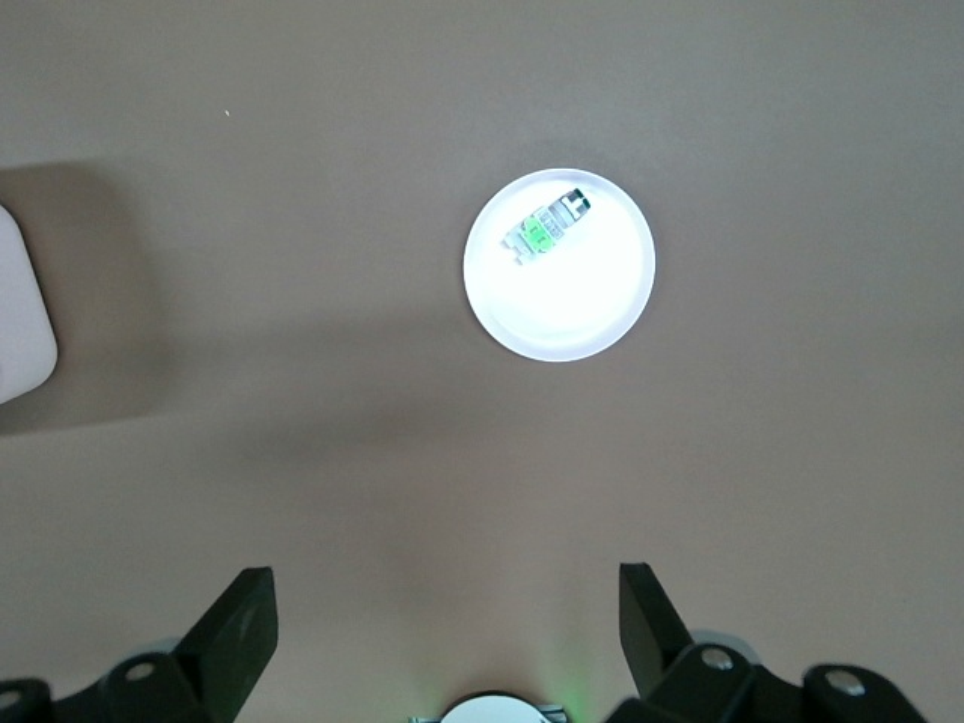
Measured from the camera, the small white plate located at 561,308 is 582 mm away.
The end effector points straight at the small white plate located at 561,308 after shifting 90 mm right and 66 mm up.
